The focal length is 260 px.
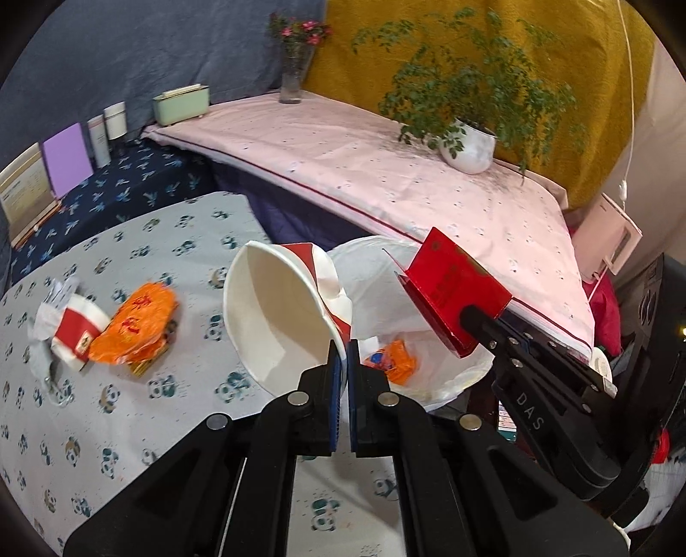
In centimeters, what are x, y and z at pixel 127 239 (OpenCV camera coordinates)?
(-36.6, -6.6, 33.2)

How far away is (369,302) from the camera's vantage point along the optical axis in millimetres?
487

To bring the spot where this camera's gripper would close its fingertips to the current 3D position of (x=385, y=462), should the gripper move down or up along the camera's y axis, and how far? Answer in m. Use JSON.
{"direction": "down", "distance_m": 0.141}

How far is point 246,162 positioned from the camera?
48.4cm

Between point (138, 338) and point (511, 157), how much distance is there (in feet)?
3.581

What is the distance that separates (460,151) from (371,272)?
0.445 metres

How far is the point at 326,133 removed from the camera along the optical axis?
2.148 ft

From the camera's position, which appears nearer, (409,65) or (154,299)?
(154,299)

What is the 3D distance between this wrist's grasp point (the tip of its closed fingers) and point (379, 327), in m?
0.404

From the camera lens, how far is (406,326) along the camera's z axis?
49.9 cm

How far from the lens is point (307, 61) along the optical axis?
82.3 cm

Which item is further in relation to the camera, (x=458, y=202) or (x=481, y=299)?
(x=458, y=202)

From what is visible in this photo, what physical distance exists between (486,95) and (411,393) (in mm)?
719

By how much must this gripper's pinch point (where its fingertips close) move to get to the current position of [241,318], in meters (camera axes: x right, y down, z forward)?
(-0.058, -0.012, 0.009)

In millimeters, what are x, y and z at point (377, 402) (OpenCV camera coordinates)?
(11, 40, 78)

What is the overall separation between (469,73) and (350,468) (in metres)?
0.765

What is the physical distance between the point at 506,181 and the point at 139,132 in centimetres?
129.9

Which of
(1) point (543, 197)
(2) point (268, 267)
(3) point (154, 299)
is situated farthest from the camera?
(1) point (543, 197)

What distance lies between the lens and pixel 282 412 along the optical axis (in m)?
0.071

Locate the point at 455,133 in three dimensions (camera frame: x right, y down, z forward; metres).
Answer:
(0.288, -0.377, 0.568)

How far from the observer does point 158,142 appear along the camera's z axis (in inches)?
26.31

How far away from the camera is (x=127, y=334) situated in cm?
20.7

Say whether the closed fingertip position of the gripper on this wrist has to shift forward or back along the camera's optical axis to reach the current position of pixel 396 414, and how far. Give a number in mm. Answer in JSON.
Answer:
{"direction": "back", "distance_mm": 60}

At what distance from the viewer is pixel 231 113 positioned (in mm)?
729

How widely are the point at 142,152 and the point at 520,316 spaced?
3.712 ft

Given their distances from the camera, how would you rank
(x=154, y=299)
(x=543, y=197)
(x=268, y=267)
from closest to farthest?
(x=268, y=267), (x=154, y=299), (x=543, y=197)

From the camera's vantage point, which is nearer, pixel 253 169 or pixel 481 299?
pixel 481 299
